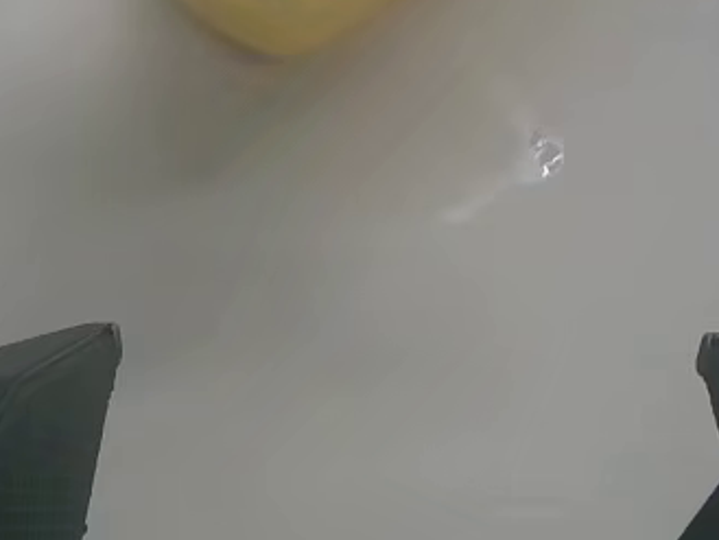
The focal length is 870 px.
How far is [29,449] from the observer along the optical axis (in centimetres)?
7.3

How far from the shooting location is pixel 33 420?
75 mm

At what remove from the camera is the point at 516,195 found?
0.765ft

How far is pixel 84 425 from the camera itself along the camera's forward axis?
89 millimetres
